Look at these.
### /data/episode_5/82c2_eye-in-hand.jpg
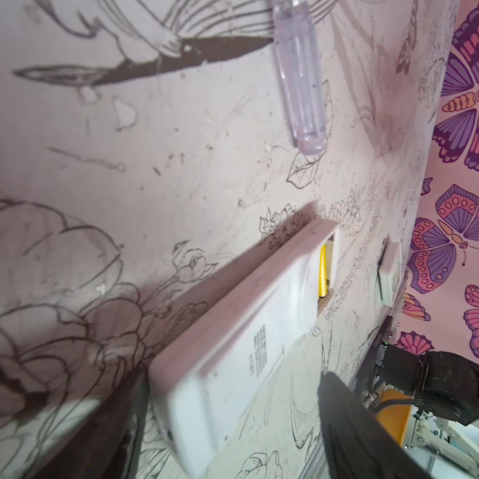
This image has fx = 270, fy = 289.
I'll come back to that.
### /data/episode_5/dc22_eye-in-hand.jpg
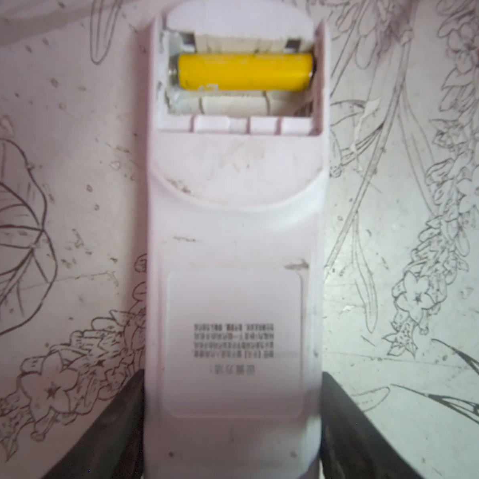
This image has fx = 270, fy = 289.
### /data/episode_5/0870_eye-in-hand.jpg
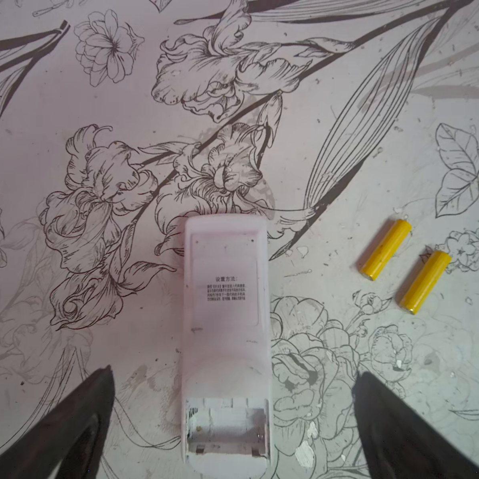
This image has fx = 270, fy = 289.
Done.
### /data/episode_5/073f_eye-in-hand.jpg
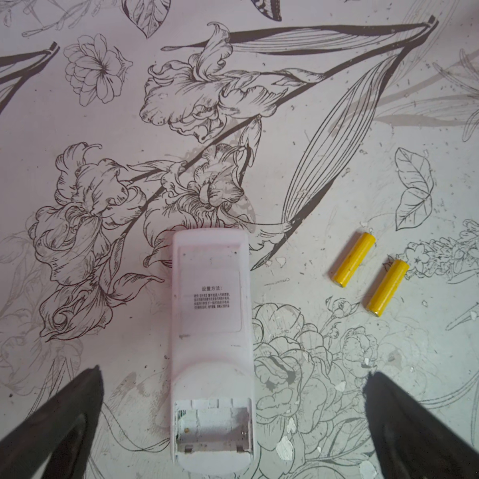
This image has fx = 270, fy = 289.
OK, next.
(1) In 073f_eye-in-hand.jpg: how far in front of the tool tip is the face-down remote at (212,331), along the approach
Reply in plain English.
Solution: The fingertips would come level with the face-down remote at (212,331) after a forward move of 3.0 inches.
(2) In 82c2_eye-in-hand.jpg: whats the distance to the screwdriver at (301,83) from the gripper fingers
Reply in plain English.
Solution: The screwdriver at (301,83) is located 5.3 inches from the end effector's fingertips.
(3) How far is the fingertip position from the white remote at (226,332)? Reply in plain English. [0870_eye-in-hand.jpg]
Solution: The white remote at (226,332) sits 2.9 inches from the gripper's fingertips.
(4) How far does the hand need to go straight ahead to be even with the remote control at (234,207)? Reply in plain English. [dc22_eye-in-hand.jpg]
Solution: The forward offset of the remote control at (234,207) from the gripper's fingertips along the tool axis is 0.5 inches.
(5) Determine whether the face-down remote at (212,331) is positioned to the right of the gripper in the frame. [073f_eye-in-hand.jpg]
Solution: Nope
